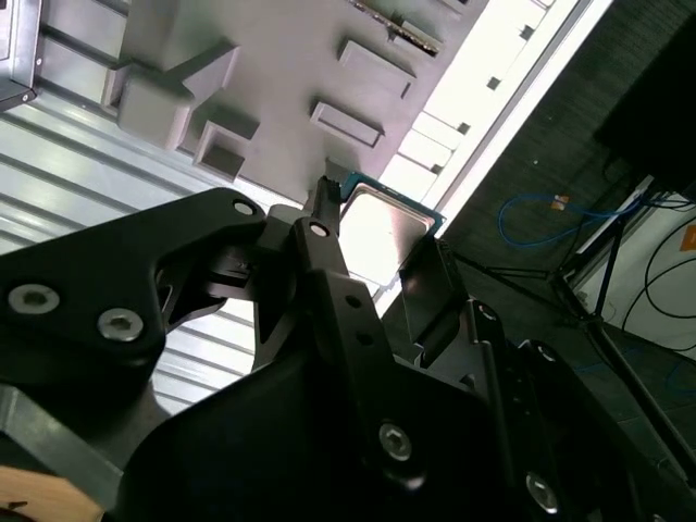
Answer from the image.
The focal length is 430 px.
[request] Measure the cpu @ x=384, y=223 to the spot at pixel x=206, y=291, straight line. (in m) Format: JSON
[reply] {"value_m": 0.065}
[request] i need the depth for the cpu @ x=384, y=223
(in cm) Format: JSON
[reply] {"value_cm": 14.5}
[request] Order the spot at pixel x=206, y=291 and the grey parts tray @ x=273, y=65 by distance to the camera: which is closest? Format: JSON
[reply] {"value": "spot at pixel x=206, y=291"}
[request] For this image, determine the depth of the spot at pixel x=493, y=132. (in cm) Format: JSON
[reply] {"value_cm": 35.2}
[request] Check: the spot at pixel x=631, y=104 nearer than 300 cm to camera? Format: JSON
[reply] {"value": true}
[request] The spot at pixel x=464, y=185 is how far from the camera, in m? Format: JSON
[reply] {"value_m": 0.378}
